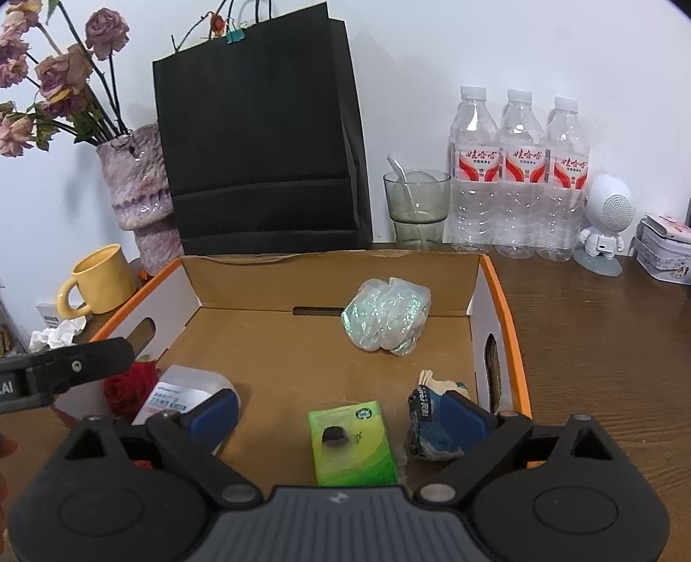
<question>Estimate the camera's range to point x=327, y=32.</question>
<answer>27.4 centimeters.</answer>
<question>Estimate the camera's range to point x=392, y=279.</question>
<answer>28.4 centimeters.</answer>
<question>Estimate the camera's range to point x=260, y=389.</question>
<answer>27.2 centimeters.</answer>
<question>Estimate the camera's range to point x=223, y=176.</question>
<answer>39.0 centimeters.</answer>
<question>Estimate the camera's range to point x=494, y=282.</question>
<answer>24.6 centimeters.</answer>
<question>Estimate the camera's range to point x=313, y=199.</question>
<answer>37.9 centimeters.</answer>
